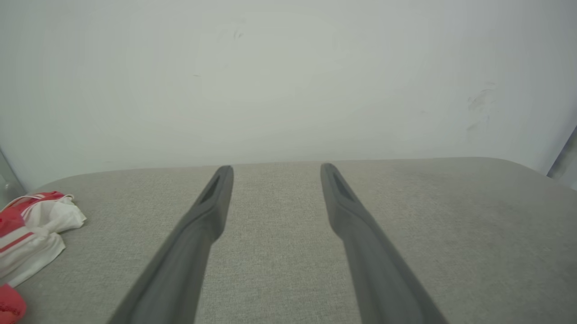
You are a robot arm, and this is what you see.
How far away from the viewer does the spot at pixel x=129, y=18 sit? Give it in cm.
47.2 cm
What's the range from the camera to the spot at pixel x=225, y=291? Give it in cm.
21.3 cm
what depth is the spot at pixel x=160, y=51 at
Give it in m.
0.508 m
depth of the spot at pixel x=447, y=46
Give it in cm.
59.8 cm
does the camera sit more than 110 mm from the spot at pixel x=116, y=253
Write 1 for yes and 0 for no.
1
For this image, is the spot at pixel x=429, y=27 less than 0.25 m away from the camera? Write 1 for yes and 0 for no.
0
